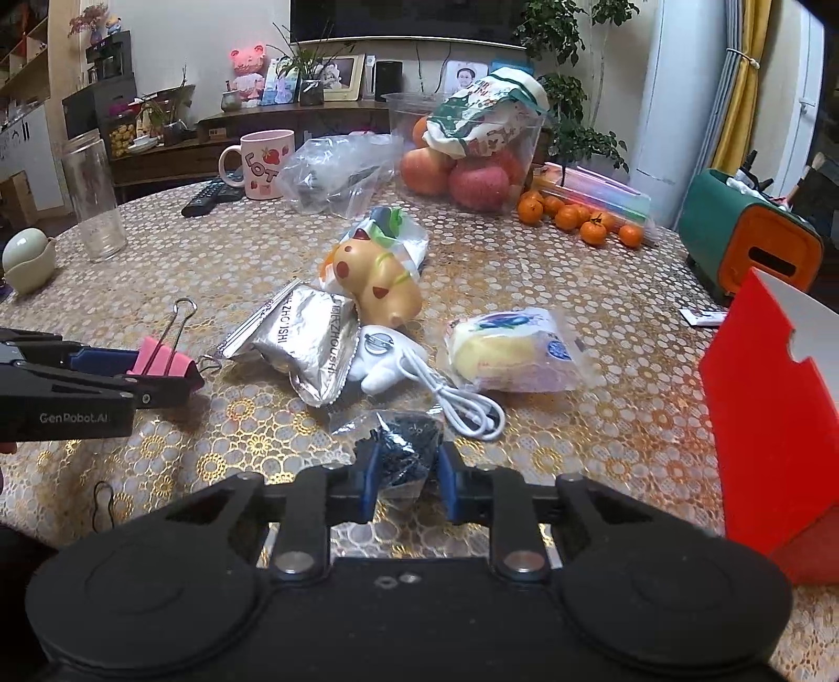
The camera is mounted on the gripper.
Q: Width of the silver foil packet at pixel (307, 337) please.
A: 2.5 inches.
Q: For this image, determine the depth of the silver foil packet at pixel (307, 337).
A: 9.5 inches.
